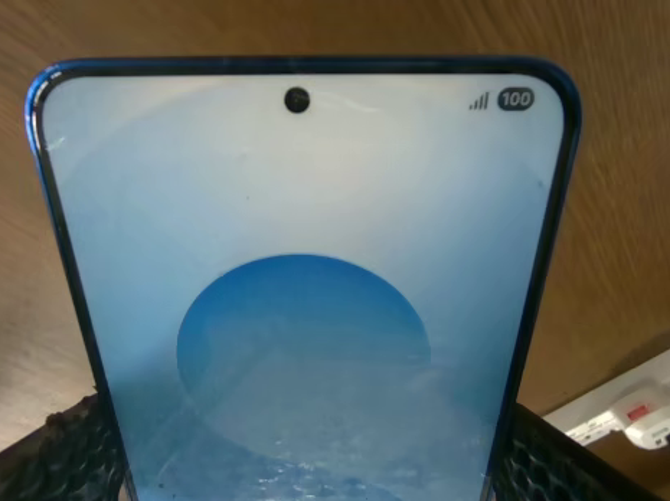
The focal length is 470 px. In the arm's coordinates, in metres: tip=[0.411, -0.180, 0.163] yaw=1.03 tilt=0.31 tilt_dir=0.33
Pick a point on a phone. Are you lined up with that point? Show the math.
Phone: pixel (303, 274)
Going straight down, the gripper lands at: (311, 425)
Gap right in the picture ≈ -0.001 m
Gap up in the picture ≈ 0.038 m
Picture right, in the arm's axes = (cos(yaw), sin(yaw)) = (cos(1.03), sin(1.03)) = (0.515, 0.857)
Picture up, in the arm's axes = (-sin(yaw), cos(yaw)) = (-0.857, 0.515)
Move = gap right × picture right + gap up × picture up = -0.001 × (0.515, 0.857) + 0.038 × (-0.857, 0.515) = (-0.033, 0.019) m
Target = tip + move = (0.411, -0.180) + (-0.033, 0.019) = (0.378, -0.161) m
Distance to move = √((-0.033)² + 0.019²) = 0.038 m
Lined up (within 0.02 m)? 0.038 ≥ 0.02, so no
